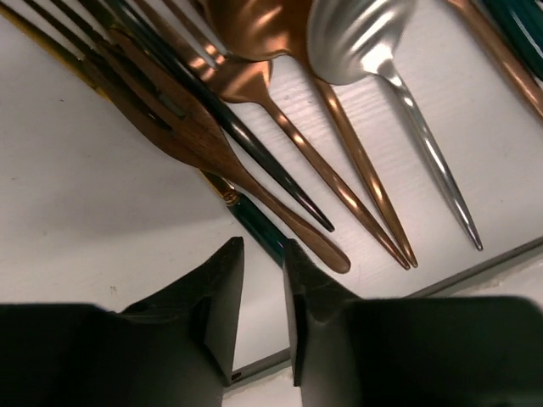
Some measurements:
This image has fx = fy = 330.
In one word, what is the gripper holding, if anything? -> Nothing
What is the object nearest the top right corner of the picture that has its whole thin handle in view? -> a silver spoon
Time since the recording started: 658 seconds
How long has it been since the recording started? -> It has been 658 seconds since the recording started.
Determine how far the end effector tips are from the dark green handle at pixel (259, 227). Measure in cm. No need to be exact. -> Measured from the fingertips, the dark green handle at pixel (259, 227) is 2 cm away.
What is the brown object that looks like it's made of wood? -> a wooden fork
